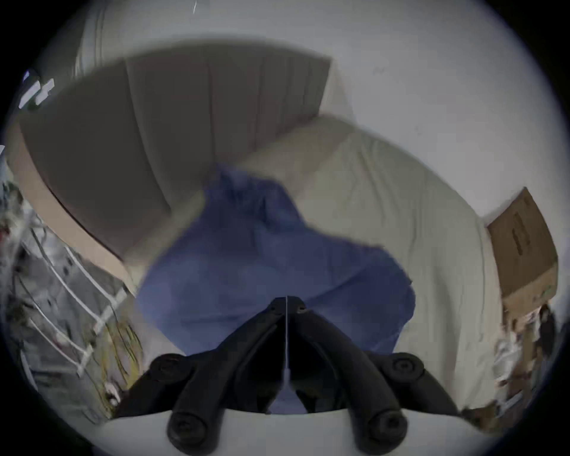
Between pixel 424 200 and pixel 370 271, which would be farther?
pixel 424 200

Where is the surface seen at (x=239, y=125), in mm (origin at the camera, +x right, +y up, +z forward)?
(-120, 271, 380)

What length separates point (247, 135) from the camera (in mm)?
430

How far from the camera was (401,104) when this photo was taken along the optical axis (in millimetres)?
599

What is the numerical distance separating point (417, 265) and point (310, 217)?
0.930 feet

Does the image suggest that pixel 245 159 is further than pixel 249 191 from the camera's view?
Yes

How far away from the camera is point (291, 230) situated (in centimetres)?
29.8

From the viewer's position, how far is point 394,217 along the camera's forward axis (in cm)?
36.9

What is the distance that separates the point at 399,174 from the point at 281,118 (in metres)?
0.467

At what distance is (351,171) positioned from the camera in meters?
0.426

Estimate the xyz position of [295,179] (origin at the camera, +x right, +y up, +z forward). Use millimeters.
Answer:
(23, 110, 369)

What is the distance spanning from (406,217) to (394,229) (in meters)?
0.080

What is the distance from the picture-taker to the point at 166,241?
260 millimetres

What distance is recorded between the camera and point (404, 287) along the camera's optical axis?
271mm

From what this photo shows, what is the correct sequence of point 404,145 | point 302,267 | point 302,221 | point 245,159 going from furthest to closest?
point 404,145 → point 245,159 → point 302,221 → point 302,267

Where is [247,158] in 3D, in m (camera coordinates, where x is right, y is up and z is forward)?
(-0.094, 0.173, 0.389)

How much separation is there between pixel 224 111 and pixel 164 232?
28.9 centimetres

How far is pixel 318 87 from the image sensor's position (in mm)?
656

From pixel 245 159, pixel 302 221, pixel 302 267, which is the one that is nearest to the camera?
pixel 302 267

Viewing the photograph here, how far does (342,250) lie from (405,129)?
92.6cm

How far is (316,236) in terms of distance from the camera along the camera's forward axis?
30.0cm

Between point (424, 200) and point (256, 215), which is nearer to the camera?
point (256, 215)

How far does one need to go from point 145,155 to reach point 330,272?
1.216ft
